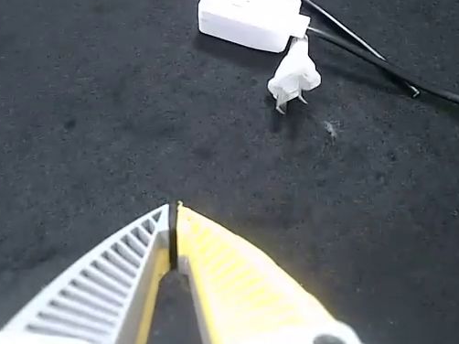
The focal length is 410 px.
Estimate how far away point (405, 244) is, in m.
0.180
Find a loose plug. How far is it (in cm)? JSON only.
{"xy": [292, 78], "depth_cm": 19.9}
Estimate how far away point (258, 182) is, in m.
0.190
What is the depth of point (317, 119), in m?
0.207
